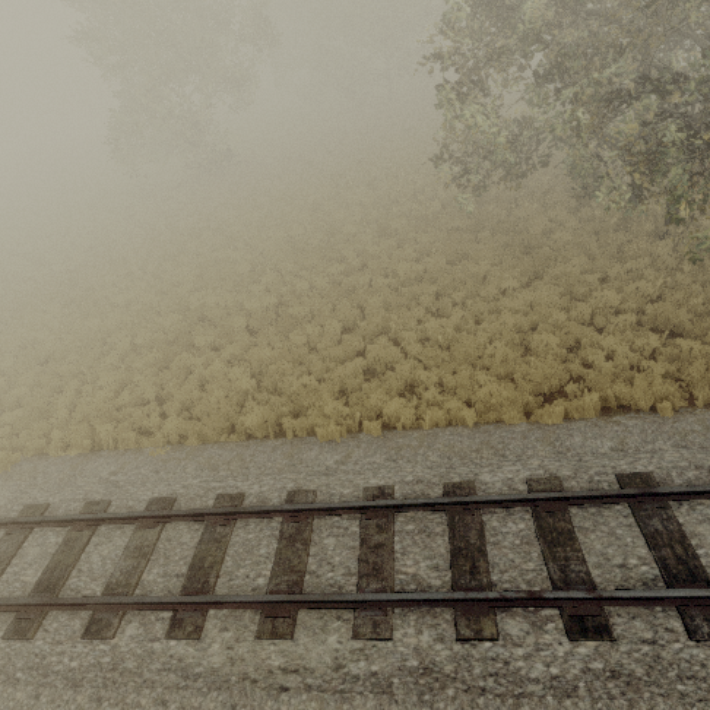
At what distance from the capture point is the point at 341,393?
10.6 m

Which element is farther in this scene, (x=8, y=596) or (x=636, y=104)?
(x=636, y=104)

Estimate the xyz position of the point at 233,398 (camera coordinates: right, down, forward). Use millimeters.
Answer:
(-3055, 1077, 11695)

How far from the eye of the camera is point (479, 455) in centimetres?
866

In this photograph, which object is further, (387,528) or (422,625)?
(387,528)

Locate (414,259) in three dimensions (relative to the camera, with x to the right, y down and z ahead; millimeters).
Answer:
(2059, -3338, 16297)

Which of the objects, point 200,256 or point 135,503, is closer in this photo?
point 135,503

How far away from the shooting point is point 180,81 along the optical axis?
29573 millimetres

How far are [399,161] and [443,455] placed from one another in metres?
21.1

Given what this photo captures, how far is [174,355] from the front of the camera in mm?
13944

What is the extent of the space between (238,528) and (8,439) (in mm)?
8060

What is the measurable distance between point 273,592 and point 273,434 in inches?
166

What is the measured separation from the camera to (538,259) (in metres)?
14.1

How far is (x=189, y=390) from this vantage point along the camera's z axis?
40.4 feet

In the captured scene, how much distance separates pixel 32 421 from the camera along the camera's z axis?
41.0ft

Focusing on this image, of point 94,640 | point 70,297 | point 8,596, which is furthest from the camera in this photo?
point 70,297

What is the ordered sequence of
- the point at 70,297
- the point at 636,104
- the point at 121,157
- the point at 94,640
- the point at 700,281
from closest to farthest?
the point at 94,640, the point at 636,104, the point at 700,281, the point at 70,297, the point at 121,157

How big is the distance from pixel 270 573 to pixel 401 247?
13.2 meters

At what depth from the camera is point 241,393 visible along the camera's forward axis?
11.9 m

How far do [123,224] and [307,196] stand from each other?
11.2 m

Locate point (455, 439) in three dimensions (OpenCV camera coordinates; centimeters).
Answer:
(195, 163, 910)

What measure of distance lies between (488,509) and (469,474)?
76 cm
